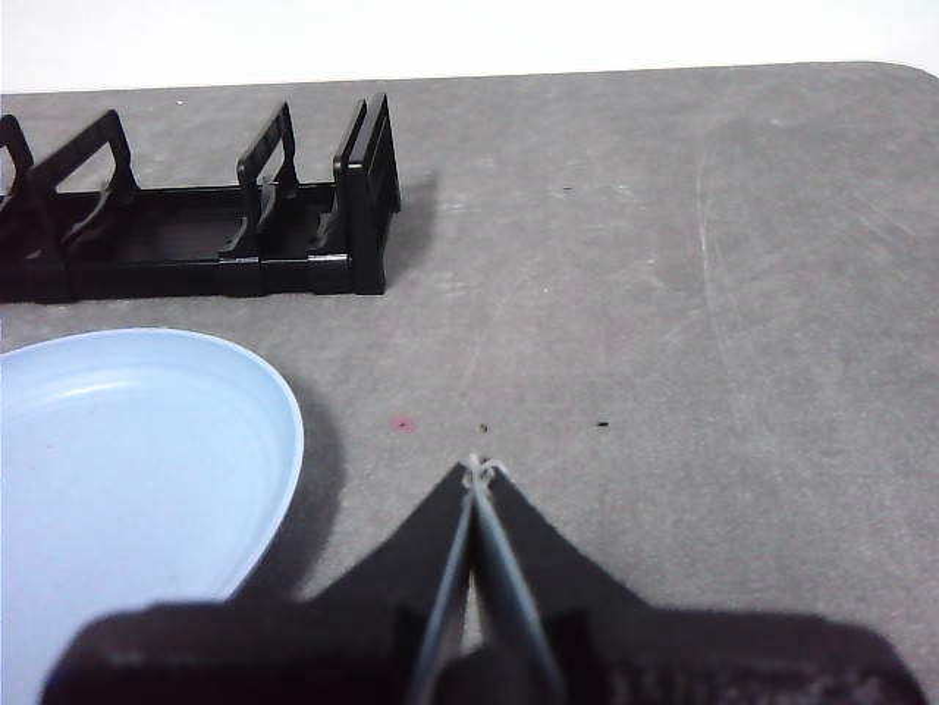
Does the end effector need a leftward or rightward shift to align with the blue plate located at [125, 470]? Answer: left
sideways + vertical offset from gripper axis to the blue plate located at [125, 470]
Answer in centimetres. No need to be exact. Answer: left by 15; down by 8
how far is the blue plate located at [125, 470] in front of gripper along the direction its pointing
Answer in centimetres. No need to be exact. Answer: 13
